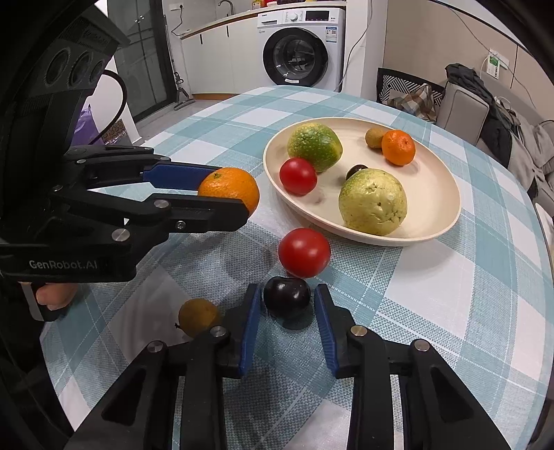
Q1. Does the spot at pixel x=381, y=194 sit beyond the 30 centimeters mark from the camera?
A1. No.

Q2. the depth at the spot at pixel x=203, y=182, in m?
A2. 0.12

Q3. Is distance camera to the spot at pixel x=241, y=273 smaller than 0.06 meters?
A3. No.

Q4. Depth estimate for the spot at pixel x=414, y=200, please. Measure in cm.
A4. 18

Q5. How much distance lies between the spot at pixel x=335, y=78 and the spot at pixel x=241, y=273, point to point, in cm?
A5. 137

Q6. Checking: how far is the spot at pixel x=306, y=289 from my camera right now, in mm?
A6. 114

